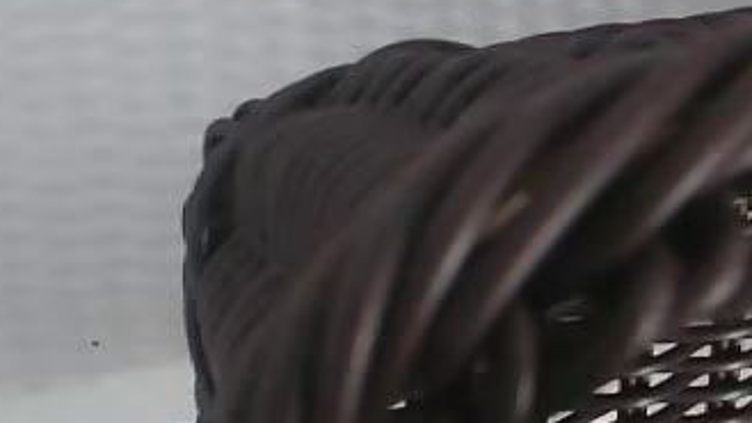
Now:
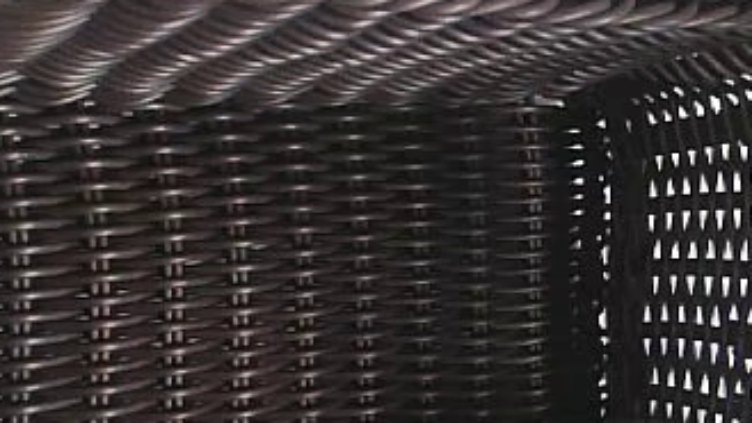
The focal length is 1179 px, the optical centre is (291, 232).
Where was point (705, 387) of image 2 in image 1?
out of view
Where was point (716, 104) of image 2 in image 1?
out of view
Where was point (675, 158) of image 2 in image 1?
out of view
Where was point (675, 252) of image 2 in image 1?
out of view
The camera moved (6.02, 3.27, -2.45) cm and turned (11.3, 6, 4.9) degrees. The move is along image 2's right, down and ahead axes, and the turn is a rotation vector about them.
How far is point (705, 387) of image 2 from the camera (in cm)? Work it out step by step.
In image 1: out of view, so can't triangulate
Estimated depth: about 34.9 cm
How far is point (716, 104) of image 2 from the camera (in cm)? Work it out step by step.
In image 1: out of view, so can't triangulate
Estimated depth: about 33.8 cm
